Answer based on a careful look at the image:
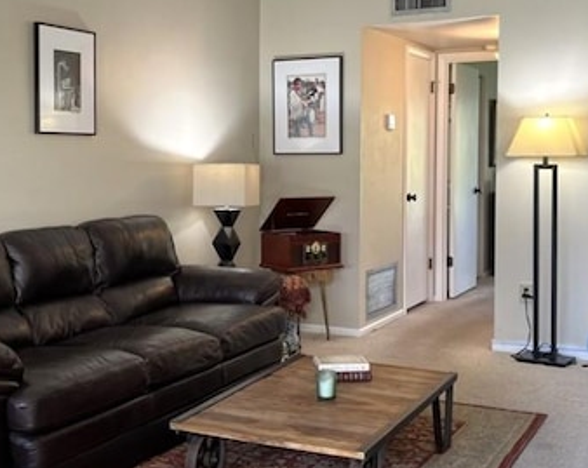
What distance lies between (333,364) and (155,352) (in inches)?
28.6

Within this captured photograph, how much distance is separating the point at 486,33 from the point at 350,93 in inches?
46.8

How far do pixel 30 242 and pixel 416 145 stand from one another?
407cm

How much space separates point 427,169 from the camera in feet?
24.9

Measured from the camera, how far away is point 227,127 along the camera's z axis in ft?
19.9

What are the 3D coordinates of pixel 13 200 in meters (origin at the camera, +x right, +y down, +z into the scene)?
(-1.35, -0.16, 4.25)

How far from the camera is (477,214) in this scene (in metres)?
8.74

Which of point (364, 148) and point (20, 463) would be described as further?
point (364, 148)

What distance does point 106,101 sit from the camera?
192 inches

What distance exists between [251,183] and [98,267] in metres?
1.45

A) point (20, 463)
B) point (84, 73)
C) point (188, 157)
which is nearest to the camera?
point (20, 463)

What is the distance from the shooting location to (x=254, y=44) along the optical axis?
6.39 meters

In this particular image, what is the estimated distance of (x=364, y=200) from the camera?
248 inches

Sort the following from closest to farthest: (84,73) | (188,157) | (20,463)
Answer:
(20,463) < (84,73) < (188,157)

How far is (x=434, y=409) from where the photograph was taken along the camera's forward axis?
3853 mm

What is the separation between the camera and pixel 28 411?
298cm

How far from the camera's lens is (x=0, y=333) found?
3565 mm

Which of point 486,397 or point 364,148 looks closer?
point 486,397

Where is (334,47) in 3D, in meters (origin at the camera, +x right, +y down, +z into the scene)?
(0.28, -1.29, 6.20)

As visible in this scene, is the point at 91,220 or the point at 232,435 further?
the point at 91,220

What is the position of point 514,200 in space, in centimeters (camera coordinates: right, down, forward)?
(138, -21, 577)

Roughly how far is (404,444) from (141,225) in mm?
1778

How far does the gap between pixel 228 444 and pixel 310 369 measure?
1.54 ft
